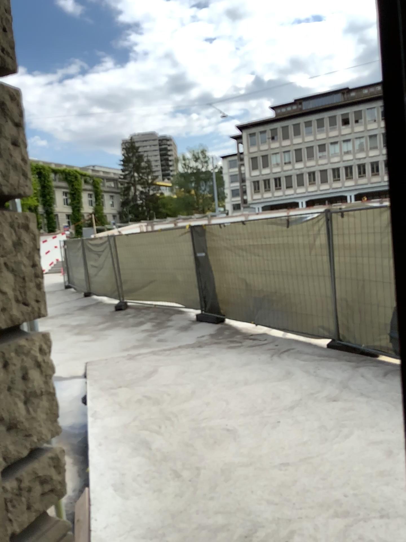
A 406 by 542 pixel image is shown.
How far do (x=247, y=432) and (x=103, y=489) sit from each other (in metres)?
1.20

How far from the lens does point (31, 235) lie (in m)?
1.82

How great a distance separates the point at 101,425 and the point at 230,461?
4.81 feet

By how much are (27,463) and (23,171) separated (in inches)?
45.4

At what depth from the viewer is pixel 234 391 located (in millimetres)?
4500

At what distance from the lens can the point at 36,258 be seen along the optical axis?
1.82 m

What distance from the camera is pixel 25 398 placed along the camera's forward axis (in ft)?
5.79

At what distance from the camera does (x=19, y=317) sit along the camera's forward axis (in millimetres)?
1762

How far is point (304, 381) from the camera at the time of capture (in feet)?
15.3

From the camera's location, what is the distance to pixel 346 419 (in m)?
3.56

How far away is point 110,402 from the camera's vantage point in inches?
182

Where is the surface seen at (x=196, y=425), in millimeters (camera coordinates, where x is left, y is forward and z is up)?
(60, 3711, -1296)

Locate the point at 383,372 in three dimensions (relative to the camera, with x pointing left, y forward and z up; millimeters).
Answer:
(-1920, 4793, -1107)

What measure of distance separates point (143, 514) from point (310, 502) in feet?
3.01

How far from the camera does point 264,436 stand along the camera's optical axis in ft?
11.1

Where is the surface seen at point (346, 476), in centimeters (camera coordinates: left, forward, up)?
(-86, 267, -124)

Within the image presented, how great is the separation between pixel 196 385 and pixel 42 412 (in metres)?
3.11
